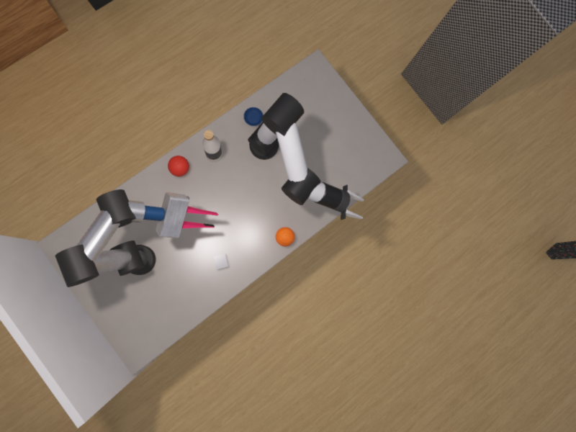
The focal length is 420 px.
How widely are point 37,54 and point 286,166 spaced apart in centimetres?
183.3

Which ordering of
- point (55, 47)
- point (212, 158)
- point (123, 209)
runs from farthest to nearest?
point (55, 47) → point (212, 158) → point (123, 209)

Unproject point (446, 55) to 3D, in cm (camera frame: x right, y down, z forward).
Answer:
(76.8, -77.5, 205.0)

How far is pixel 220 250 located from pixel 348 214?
0.483 meters

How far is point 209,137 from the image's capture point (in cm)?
135.7

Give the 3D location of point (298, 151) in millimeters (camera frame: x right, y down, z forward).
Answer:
(30, -188, 1237)

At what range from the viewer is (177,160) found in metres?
1.501

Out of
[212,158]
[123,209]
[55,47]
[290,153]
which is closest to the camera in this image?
[123,209]

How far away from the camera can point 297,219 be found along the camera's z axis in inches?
62.25

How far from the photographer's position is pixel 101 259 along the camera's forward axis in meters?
1.163

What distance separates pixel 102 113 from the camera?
2.267 metres

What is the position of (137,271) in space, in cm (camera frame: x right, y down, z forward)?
(-52.0, 19.3, 146.9)

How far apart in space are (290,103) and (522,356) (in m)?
1.996

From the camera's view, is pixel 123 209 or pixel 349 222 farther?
pixel 349 222

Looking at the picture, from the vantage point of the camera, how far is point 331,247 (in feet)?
7.481

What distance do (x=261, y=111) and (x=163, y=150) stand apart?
0.872 metres

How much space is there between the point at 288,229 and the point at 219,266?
0.911 feet

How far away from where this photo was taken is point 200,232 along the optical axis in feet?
5.058

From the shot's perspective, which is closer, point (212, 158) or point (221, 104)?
point (212, 158)

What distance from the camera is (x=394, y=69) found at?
245.8 cm

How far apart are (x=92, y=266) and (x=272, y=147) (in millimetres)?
758

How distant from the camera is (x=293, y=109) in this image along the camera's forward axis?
3.876ft
